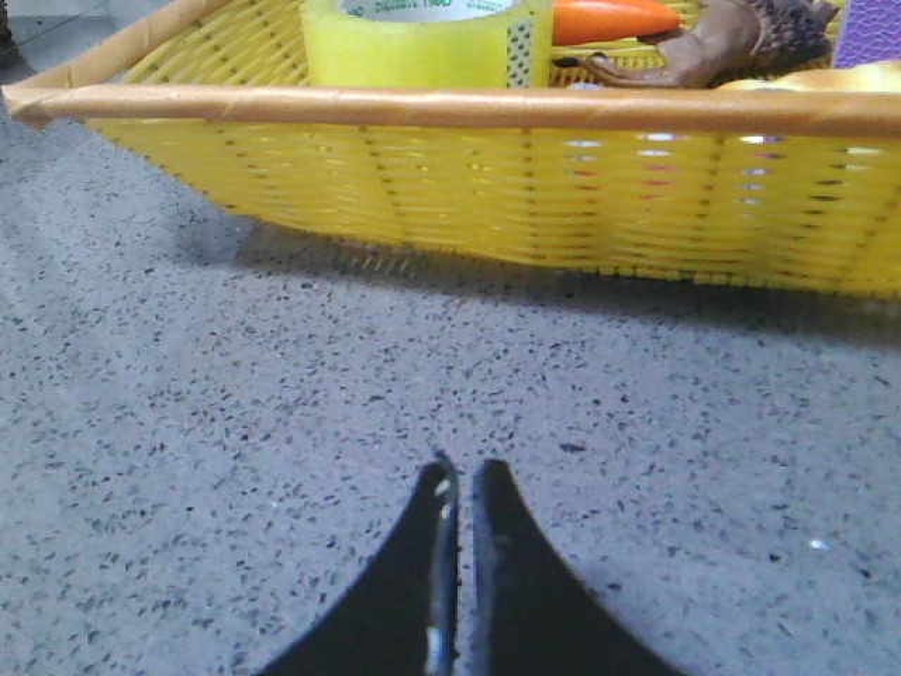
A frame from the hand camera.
(1) To narrow the gap between the purple block located at (870, 24) and the orange carrot located at (580, 20) by nudging only the orange carrot located at (580, 20), which side of the orange carrot located at (580, 20) do you touch, left or right, in the camera's view?
a: left
b: right
Solution: a
(2) If columns are counted from the image's left edge, is the purple block located at (870, 24)'s column number minus the orange carrot located at (580, 20)'s positive or negative?
a: negative
b: positive
Solution: b
